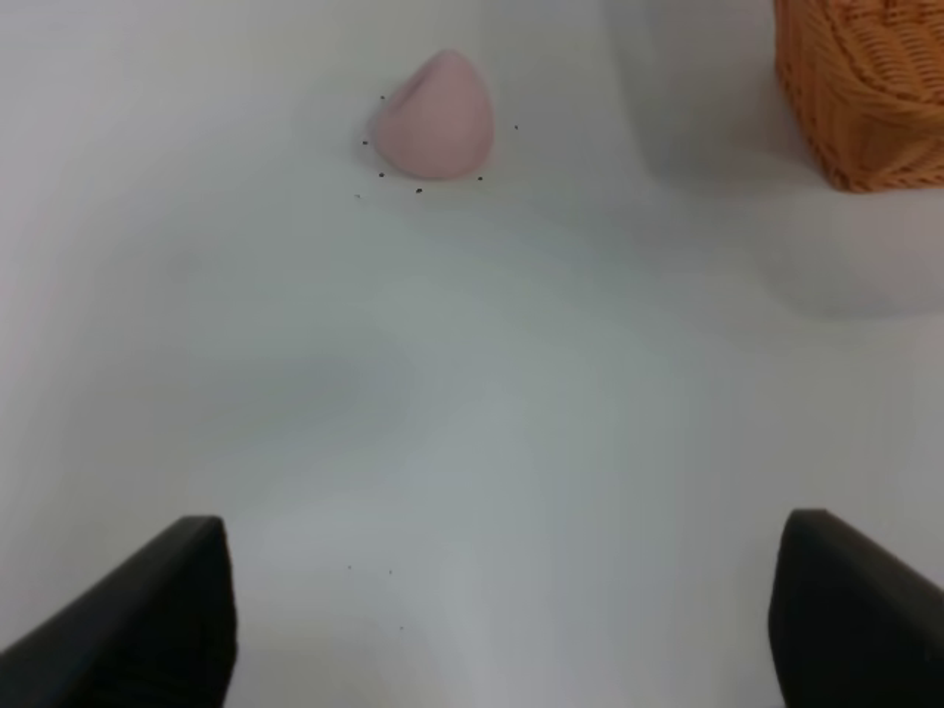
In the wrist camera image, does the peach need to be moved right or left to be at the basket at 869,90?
Right.
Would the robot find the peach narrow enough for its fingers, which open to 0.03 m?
No.
